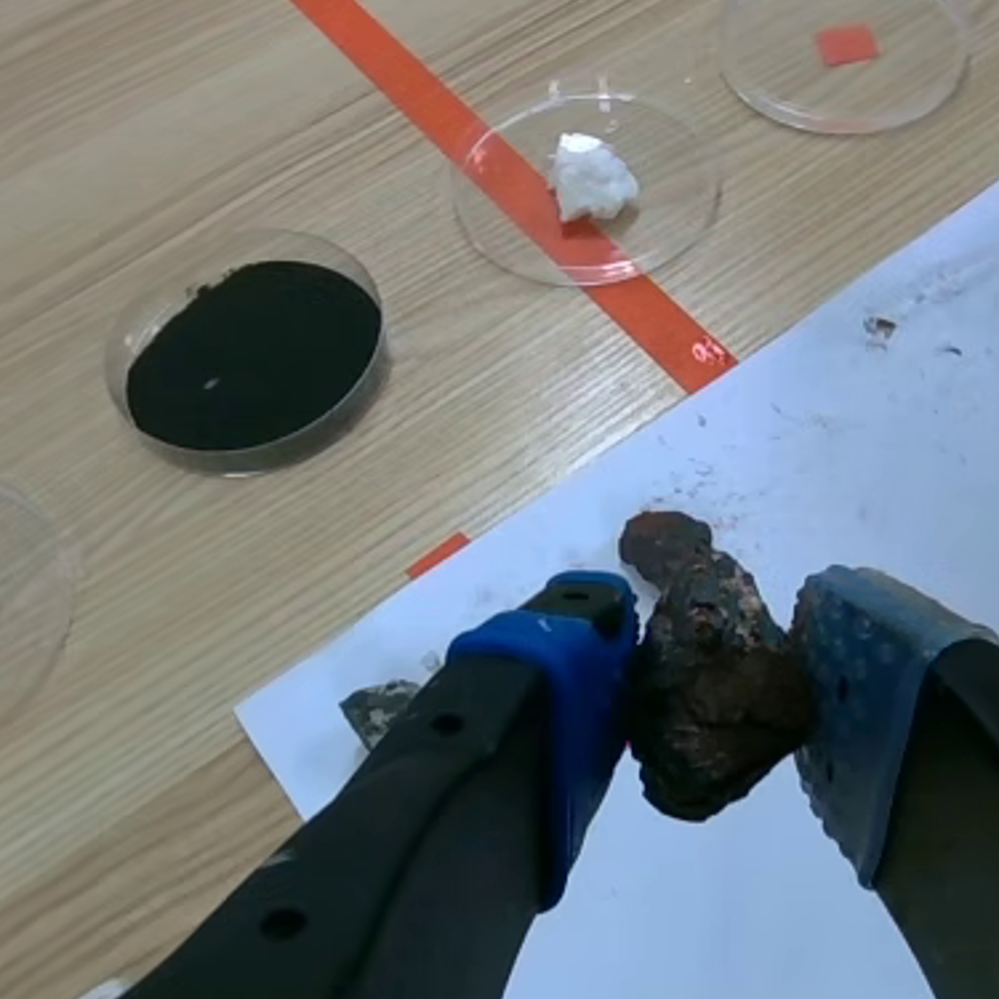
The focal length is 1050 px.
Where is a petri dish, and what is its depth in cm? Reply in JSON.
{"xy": [843, 49], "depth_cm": 38.6}
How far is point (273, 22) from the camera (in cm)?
40.8
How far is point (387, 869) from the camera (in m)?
0.08
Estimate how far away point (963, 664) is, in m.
0.11
